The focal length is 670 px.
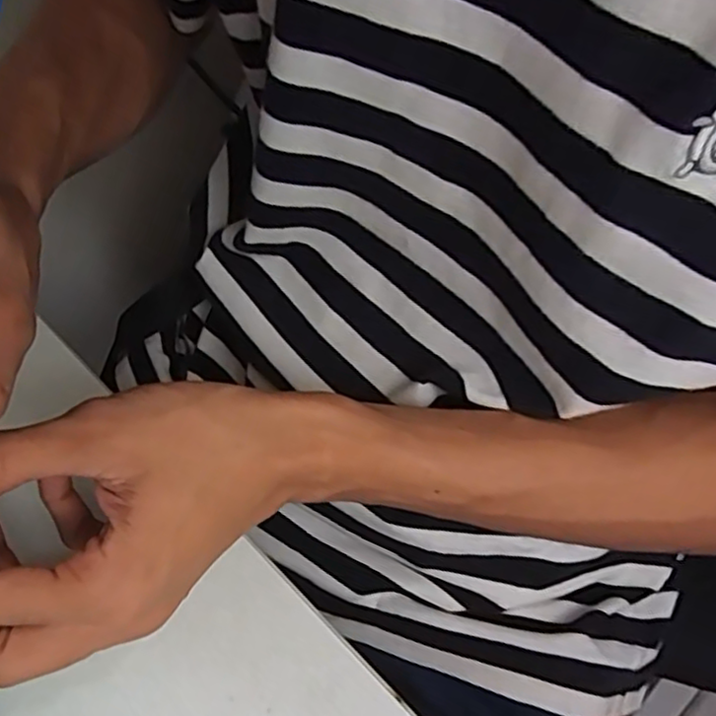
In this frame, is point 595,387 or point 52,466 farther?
point 595,387

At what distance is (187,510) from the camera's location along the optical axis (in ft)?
0.68

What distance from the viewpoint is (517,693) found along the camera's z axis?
31.5 cm

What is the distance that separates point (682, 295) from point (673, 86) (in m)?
0.06

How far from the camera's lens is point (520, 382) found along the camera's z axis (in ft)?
0.94

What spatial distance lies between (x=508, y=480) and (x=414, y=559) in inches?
3.86

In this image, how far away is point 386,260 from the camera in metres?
0.32

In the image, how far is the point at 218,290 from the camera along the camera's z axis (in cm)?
36.4

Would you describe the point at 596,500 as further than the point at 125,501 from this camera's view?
Yes

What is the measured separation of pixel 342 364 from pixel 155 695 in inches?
6.94

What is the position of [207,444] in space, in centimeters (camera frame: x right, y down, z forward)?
(-5.1, 3.0, 21.4)

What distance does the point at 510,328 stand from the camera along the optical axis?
28.1 centimetres

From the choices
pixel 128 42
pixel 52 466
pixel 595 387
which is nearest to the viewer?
pixel 52 466

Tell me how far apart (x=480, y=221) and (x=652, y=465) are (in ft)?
0.36

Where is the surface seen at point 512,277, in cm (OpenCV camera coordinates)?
(5.2, -2.6, 26.8)

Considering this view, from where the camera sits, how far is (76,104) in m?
0.30

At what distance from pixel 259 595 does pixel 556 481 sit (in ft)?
0.41

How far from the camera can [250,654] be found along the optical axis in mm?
250

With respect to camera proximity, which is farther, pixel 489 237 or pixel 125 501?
pixel 489 237

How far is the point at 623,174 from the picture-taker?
21.5 centimetres

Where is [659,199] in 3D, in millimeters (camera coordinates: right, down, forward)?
(78, -40, 213)

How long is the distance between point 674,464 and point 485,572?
0.335 feet

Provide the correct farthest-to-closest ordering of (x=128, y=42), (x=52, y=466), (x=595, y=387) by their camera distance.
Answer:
(x=128, y=42)
(x=595, y=387)
(x=52, y=466)
